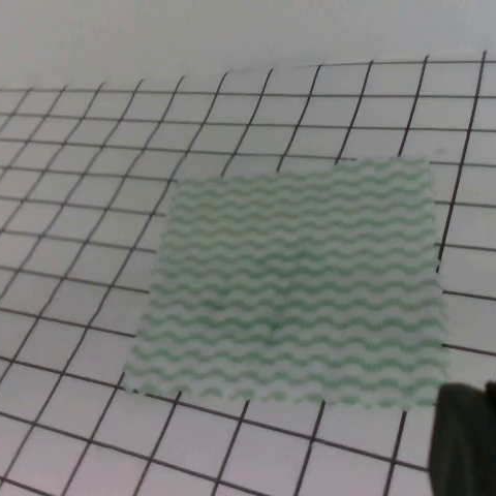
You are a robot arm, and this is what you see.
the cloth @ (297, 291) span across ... 21.2 cm
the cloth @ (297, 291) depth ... 44.7 cm
